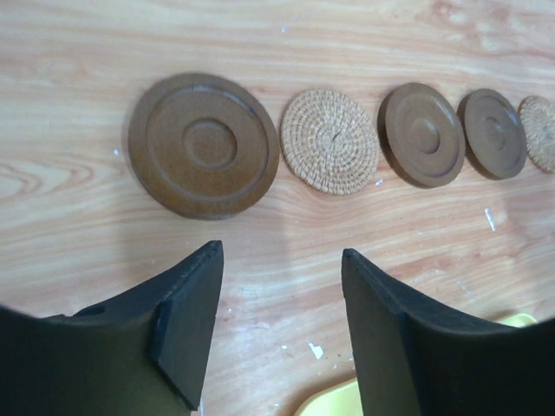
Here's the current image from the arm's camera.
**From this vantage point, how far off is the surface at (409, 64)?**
roughly 362 millimetres

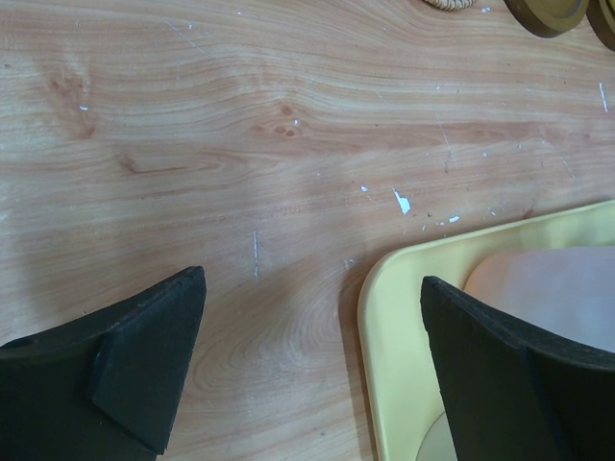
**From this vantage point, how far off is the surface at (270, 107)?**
roughly 182 millimetres

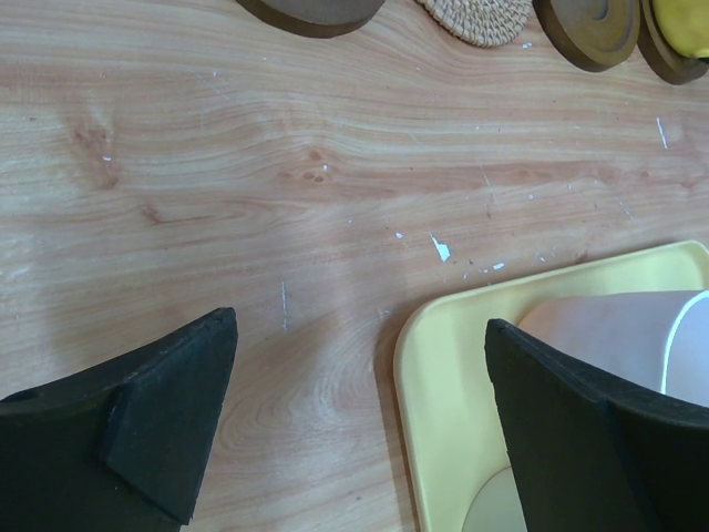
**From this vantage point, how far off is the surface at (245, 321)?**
roughly 186 millimetres

